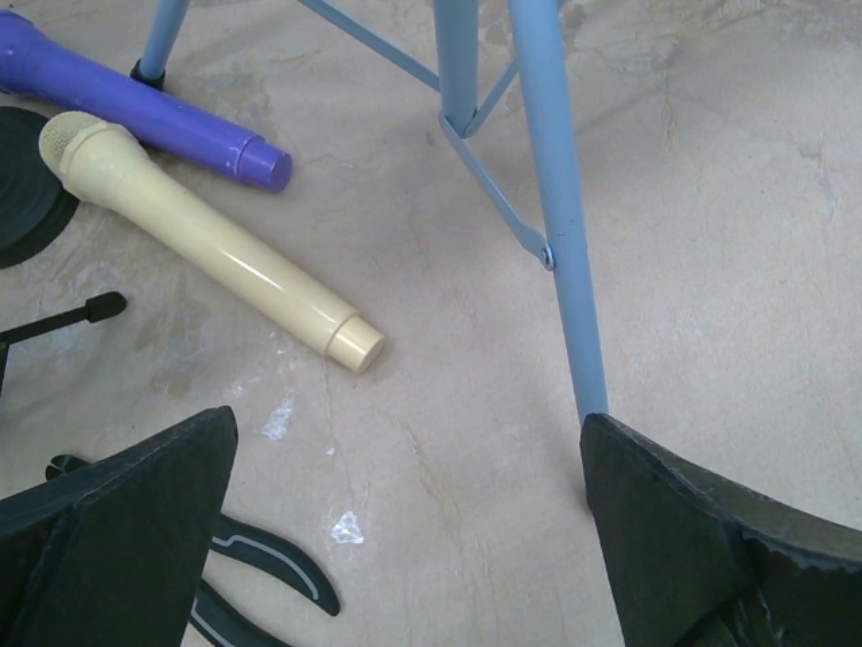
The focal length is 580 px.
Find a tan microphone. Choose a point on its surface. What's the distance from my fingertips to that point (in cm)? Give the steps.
Where the fingertips would meet: at (406, 422), depth ~ 14.8 cm
Tan microphone: at (93, 154), depth ~ 32.6 cm
Forward = object depth - fingertip depth = 32.6 - 14.8 = 17.8 cm
Right of the fingertips ~ -18.6 cm
Down from the fingertips ~ -12.1 cm
Straight-line distance = sqrt(forward**2 + right**2 + down**2) = sqrt(17.8**2 + (-18.6)**2 + (-12.1)**2) = 28.4 cm
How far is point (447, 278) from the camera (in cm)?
33.8
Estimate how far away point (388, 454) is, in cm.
31.4
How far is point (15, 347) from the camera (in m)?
0.343
